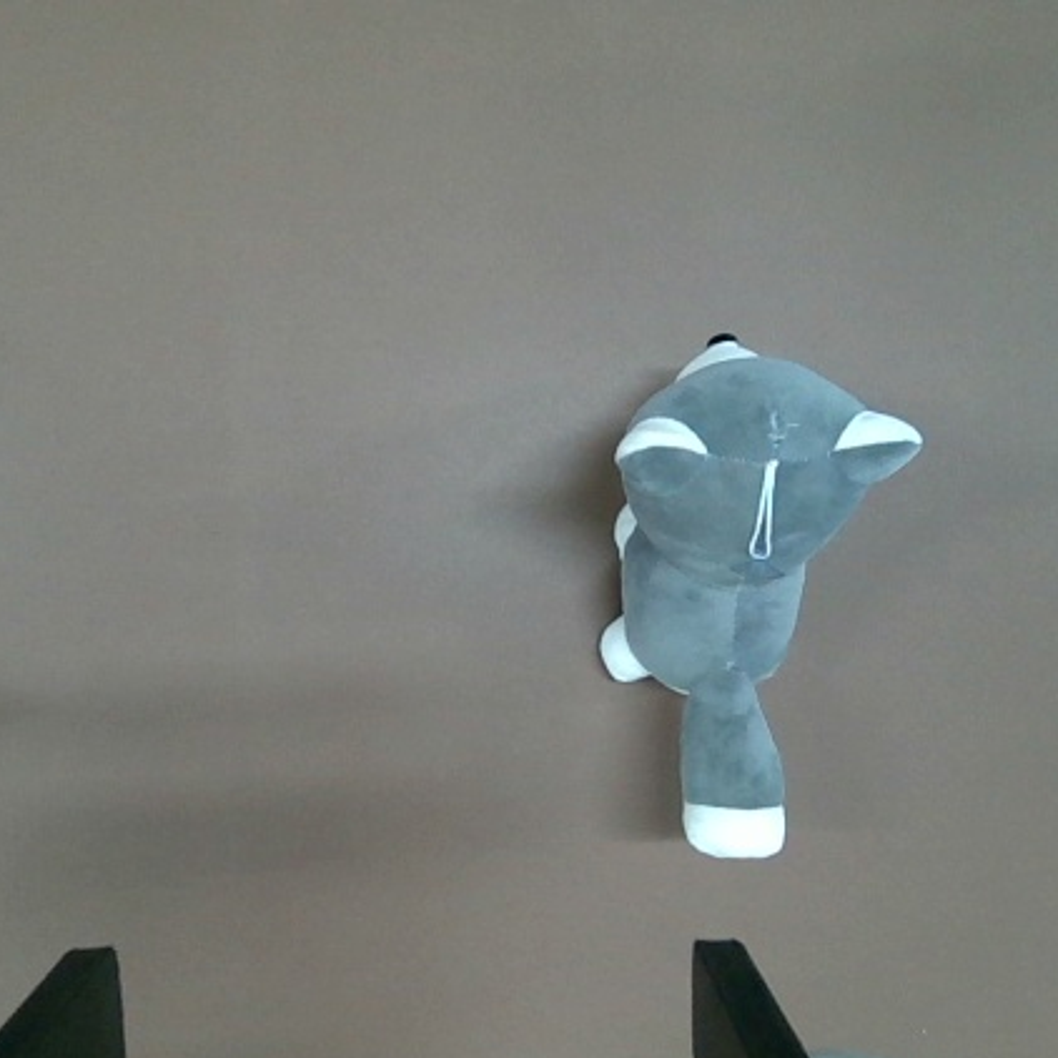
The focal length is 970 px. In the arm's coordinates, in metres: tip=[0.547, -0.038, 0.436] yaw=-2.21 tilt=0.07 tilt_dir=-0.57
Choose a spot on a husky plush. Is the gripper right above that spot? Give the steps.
Husky plush: at (748, 585)
Going straight down, the gripper lands at: (452, 667)
Error right in the image ≈ 0.153 m
Error up in the image ≈ 0.053 m
Image right, in the arm's axes = (cos(yaw), sin(yaw)) = (cos(-2.21), sin(-2.21)) = (-0.597, -0.803)
Image up, in the arm's axes = (-sin(yaw), cos(yaw)) = (0.803, -0.597)
Move = error right × image right + error up × image up = 0.153 × (-0.597, -0.803) + 0.053 × (0.803, -0.597) = (-0.049, -0.154) m
New position = tip + move = (0.547, -0.038) + (-0.049, -0.154) = (0.498, -0.192) m
Length of the move = √((-0.049)² + (-0.154)²) = 0.162 m
Lined up (within 0.02 m)? 0.162 ≥ 0.02, so no
